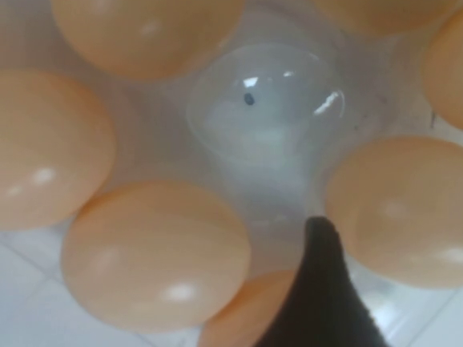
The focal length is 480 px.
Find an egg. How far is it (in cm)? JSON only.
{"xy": [417, 211], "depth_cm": 12.4}
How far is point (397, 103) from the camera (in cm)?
15.9
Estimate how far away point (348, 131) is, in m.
0.16
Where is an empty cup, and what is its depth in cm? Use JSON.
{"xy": [264, 106], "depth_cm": 15.7}
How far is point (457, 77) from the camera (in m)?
0.13
